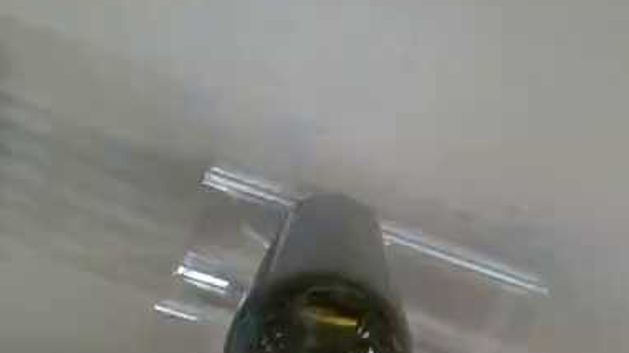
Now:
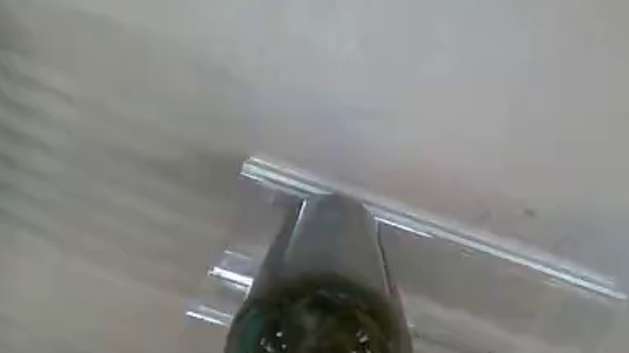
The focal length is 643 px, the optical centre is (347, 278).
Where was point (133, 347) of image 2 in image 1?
[103, 342]
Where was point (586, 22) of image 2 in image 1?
[510, 50]
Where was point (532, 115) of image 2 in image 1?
[464, 130]
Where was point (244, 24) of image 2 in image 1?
[205, 47]
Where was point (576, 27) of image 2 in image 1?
[501, 54]
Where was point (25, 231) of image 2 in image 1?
[1, 234]
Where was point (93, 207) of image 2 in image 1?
[66, 213]
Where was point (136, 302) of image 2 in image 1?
[106, 300]
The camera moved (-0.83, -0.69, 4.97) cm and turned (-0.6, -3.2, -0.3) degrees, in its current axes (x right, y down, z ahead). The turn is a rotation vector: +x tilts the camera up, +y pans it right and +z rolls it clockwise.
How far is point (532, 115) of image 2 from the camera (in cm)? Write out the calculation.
Match in image 1: (464, 130)
Lens distortion: small
Corrected for the turn = (464, 130) rotated by (0.6, 3.2, 0.3) degrees = (503, 122)
Shift in x = 503 - 532 = -29 px
Pixels from centre = 503 - 347 = 156 px
Depth = (focal length × move right - pixels from centre × move ahead) / shift = (643 × (-0.83) - 156 × 4.97) / (-29) = (-533.69 - 775.32) / (-29) = -1309.01 / (-29) = 45.1 cm
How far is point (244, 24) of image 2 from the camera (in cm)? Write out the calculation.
Match in image 1: (205, 47)
Lens distortion: small
Corrected for the turn = (205, 47) rotated by (0.6, 3.2, 0.3) degrees = (243, 41)
Shift in y = 41 - 24 = 17 px
Pixels from centre = 41 - 278 = -237 px
Depth = (focal length × move down - pixels from centre × move ahead) / shift = (643 × (-0.69) - (-237) × 4.97) / 17 = (-443.67 - (-1177.89)) / 17 = 734.22 / 17 = 43.2 cm
